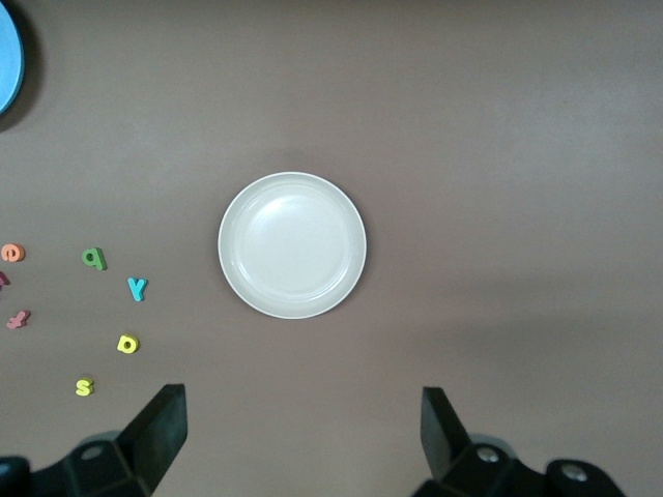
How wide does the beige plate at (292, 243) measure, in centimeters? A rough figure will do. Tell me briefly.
About 20cm.

